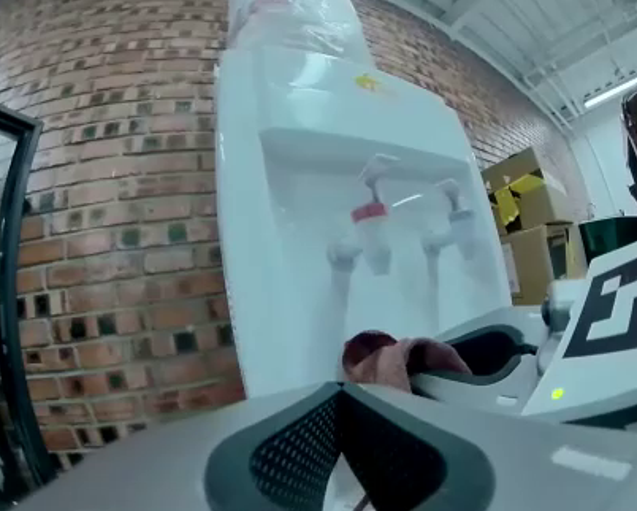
What's the 3D distance point (148, 170) to point (520, 261)?
Options: 39.9 inches | 12.5 inches | 7.0 inches | 22.3 inches
39.9 inches
Let me know the depth of point (148, 170).
Options: 9.1 inches | 19.5 inches | 4.2 inches
19.5 inches
Point (179, 102) or point (419, 94), farther from camera?
Options: point (179, 102) | point (419, 94)
point (179, 102)
